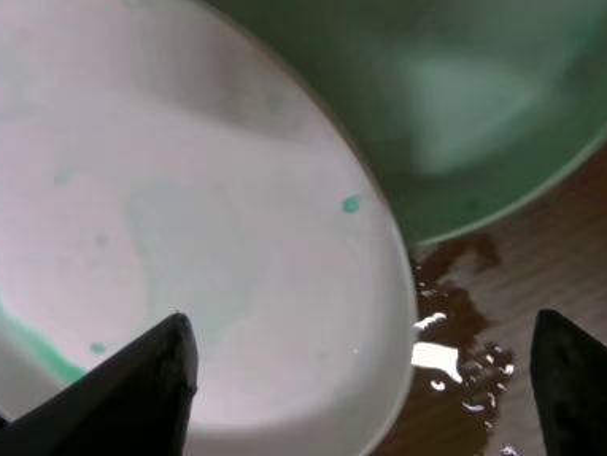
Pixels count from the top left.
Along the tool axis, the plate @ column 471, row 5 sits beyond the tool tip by 0.085 metres.
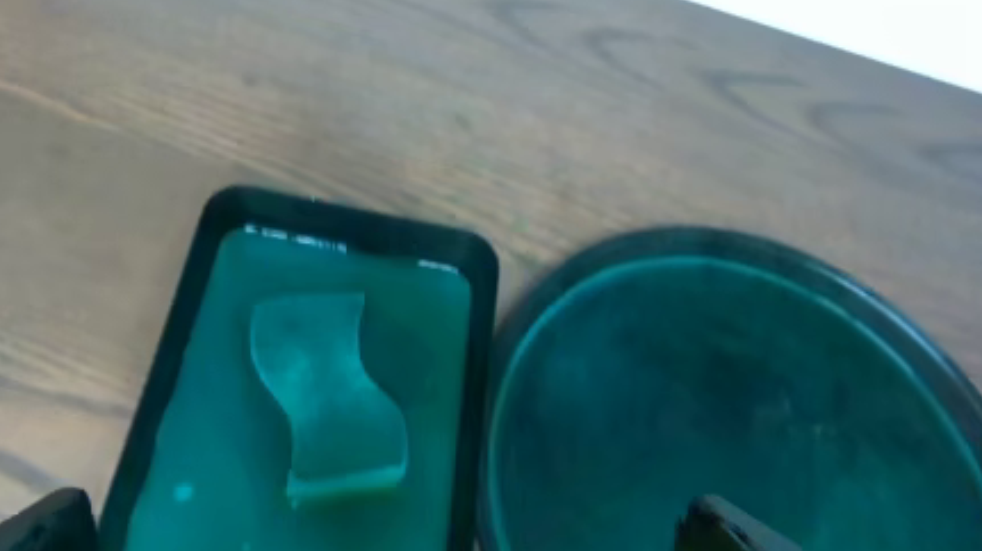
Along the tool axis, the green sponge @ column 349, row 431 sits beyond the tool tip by 0.259 metres.
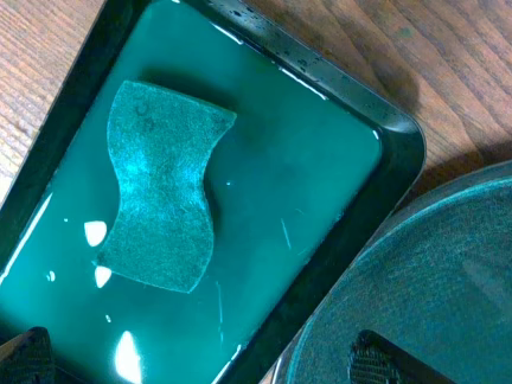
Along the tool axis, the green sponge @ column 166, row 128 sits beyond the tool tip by 0.142 metres.
